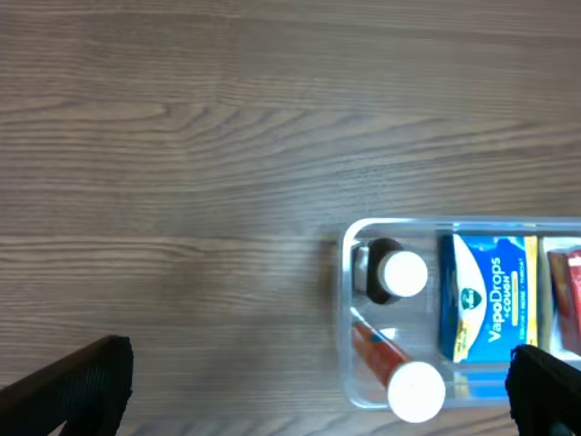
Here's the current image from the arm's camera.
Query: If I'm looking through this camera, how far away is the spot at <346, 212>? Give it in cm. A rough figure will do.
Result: 37 cm.
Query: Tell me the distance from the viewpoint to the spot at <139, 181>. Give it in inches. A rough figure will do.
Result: 14 in.
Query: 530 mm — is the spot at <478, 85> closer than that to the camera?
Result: Yes.
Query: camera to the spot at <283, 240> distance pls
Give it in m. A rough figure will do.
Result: 0.37 m.
